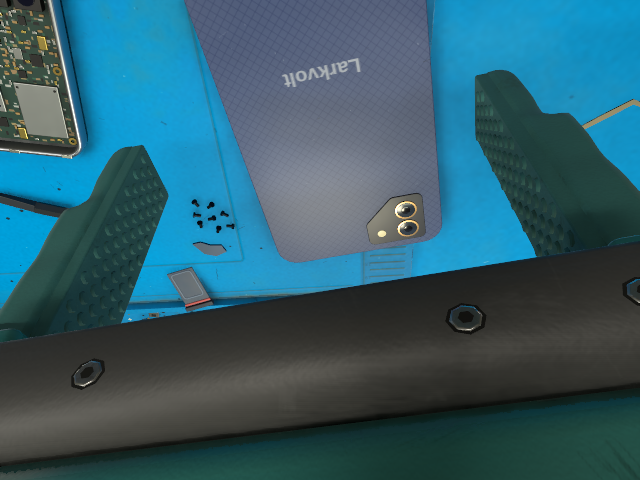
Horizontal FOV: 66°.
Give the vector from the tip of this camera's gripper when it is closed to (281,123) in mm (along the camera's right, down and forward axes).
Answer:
(-12, -16, 45)

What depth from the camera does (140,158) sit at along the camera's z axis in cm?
14.6

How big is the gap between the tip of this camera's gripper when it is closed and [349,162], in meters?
0.059

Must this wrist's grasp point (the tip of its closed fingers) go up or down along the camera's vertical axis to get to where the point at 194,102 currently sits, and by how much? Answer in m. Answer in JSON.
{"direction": "up", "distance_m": 0.024}

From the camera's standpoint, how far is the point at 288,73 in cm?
18.1

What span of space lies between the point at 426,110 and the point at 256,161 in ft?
0.237

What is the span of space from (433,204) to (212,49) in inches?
4.49

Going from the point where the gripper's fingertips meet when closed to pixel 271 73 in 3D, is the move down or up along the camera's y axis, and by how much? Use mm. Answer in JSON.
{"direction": "up", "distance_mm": 31}

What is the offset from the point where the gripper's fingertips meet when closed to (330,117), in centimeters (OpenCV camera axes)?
(0.7, -1.8, 4.4)

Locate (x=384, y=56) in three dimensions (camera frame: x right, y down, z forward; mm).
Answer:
(23, -67, 178)

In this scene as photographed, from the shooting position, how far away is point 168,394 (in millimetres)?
61

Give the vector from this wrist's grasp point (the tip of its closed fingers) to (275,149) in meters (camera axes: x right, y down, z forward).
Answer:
(-0.015, -0.007, 0.053)

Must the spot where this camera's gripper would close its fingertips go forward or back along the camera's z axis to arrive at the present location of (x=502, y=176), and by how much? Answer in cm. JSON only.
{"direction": "back", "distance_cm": 2.4}

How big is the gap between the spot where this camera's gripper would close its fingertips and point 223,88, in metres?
0.055

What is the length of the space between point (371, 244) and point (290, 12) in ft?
0.367

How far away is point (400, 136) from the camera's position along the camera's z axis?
0.199m

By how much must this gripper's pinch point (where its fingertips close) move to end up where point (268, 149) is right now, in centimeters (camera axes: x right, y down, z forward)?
(-1.8, -0.7, 5.3)

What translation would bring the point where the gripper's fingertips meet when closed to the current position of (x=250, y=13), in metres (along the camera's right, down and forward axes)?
(-0.020, -0.047, 0.018)

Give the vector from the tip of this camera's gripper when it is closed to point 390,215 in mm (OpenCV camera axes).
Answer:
(36, 19, 75)

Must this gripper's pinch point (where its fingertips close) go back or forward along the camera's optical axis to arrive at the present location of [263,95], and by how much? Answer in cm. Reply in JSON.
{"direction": "forward", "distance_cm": 3.7}
